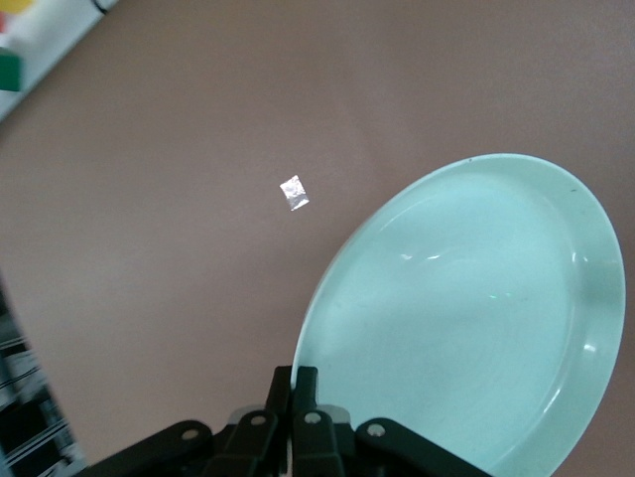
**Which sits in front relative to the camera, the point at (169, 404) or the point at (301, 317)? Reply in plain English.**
I'd say the point at (301, 317).

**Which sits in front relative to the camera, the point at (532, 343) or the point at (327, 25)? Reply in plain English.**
I'd say the point at (532, 343).

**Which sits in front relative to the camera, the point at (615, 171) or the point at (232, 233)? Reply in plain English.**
I'd say the point at (615, 171).

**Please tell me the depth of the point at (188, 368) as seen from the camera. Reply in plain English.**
Close to 0.541 metres.

